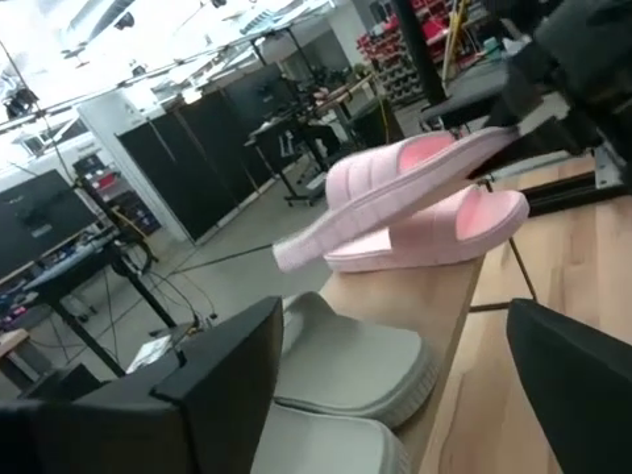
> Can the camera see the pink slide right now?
Yes
